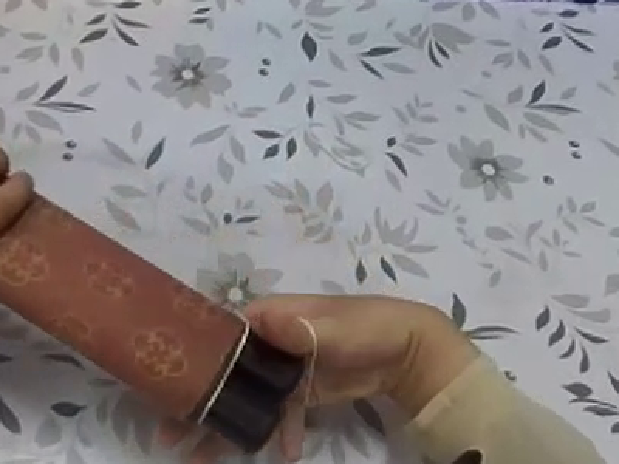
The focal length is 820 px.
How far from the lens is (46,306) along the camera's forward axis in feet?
1.33

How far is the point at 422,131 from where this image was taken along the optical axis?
2.444 feet

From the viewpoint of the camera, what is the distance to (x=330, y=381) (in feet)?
1.66

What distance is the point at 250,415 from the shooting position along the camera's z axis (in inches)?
16.53

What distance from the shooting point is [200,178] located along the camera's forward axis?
0.64m

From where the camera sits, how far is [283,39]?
776 millimetres

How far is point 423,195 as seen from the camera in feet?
2.28

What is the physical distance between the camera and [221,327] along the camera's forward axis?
1.431 feet

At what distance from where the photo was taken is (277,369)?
44.4 centimetres
